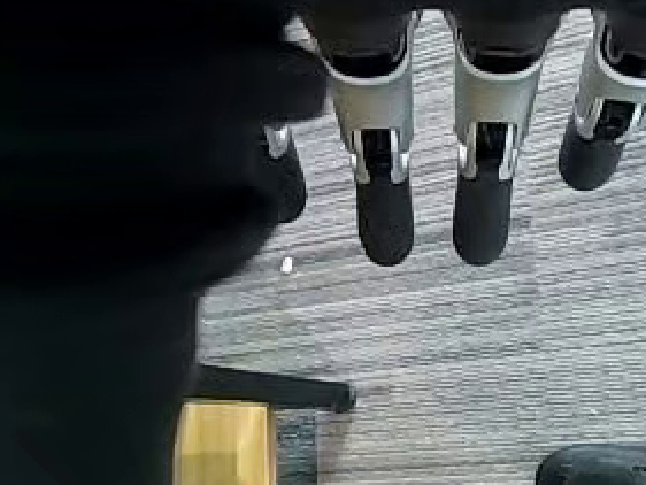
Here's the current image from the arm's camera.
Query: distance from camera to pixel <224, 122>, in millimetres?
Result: The camera is 50mm from pixel <224, 122>.
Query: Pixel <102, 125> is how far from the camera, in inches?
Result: 1.8in from the camera.
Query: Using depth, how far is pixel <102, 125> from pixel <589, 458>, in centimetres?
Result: Approximately 53.3cm.
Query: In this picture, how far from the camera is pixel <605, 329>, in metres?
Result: Roughly 0.528m from the viewpoint.
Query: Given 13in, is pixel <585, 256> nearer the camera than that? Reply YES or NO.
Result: NO
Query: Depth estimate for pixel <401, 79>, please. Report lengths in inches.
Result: It's about 4.8in away.
